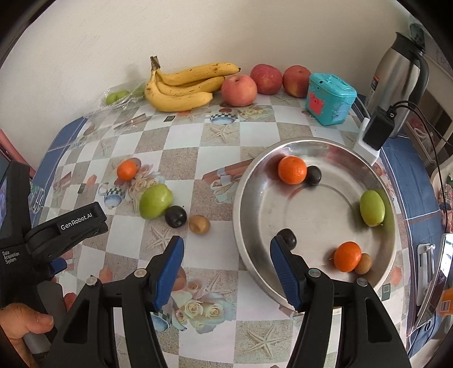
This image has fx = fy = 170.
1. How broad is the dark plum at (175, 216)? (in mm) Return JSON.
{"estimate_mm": 29}
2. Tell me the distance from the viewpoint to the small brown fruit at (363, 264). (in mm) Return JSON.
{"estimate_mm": 149}
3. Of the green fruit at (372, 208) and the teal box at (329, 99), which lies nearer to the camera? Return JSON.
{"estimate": "green fruit"}
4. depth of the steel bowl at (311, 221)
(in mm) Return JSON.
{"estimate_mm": 205}
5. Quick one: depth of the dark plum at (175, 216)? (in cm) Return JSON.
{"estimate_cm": 20.6}
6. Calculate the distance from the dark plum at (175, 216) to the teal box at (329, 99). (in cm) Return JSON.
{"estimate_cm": 31.0}
